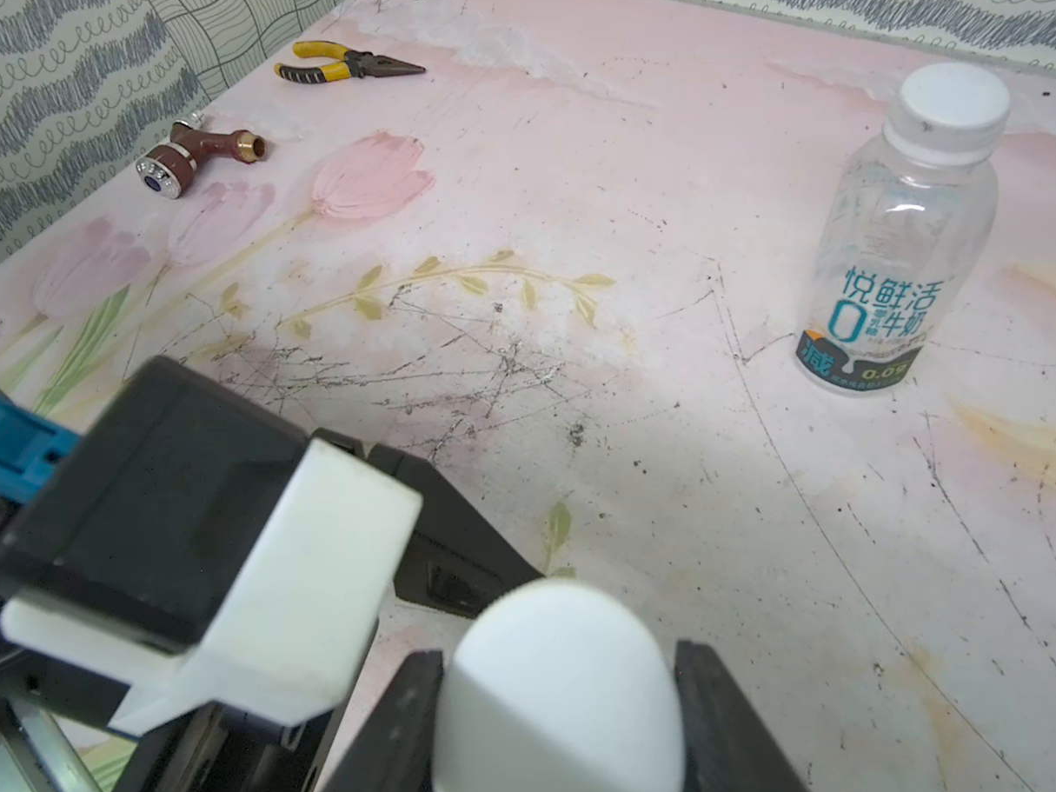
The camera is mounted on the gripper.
Input: If a robot sorting these two by position mixed up its rule and ordered them right-to-left instead of left-to-right, which comes first, the white cap seen at [559, 722] or the shorter bottle seen at [901, 243]?
Output: the shorter bottle
Input: Which is nearer the right edge of the frame, the white cap seen at [559, 722] or the shorter bottle seen at [901, 243]?
Output: the shorter bottle
